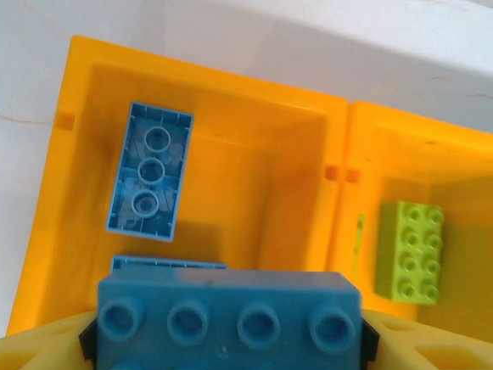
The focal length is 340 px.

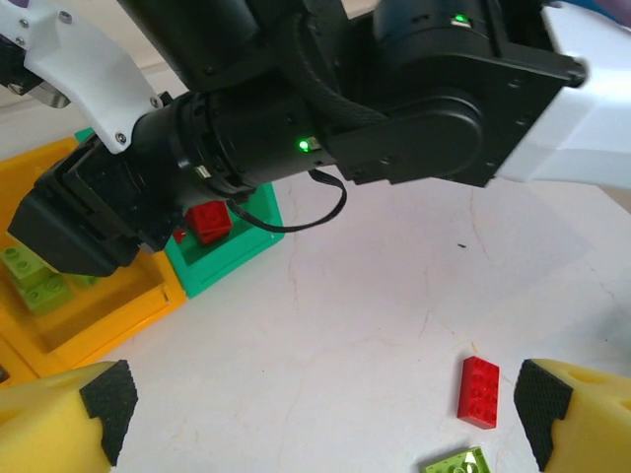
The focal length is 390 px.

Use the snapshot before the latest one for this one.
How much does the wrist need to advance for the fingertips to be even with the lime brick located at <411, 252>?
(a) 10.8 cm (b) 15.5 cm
a
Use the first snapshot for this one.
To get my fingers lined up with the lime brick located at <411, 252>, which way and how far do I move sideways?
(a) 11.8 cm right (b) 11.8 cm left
a
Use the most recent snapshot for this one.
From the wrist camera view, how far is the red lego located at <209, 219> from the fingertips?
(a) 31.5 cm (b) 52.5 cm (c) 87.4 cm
a
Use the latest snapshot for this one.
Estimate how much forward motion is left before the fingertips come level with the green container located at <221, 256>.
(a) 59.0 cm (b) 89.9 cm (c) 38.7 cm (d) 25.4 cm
d
